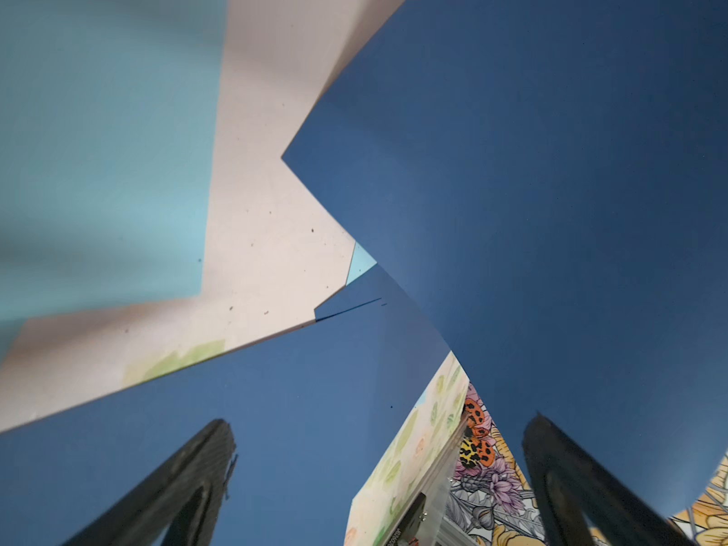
Comparing how far the surface at (110, 97) and the surface at (311, 468) are from the camera, the nearer is the surface at (110, 97).
For the surface at (384, 250) versus the surface at (83, 341), the deeper object is the surface at (384, 250).
The camera sees the surface at (31, 201) at a depth of 0.085 m.
Comparing the surface at (182, 64) with the surface at (137, 475), the object at greater depth is the surface at (137, 475).
The straight-line distance between the surface at (31, 201) and the surface at (110, 97) is 0.033 m.
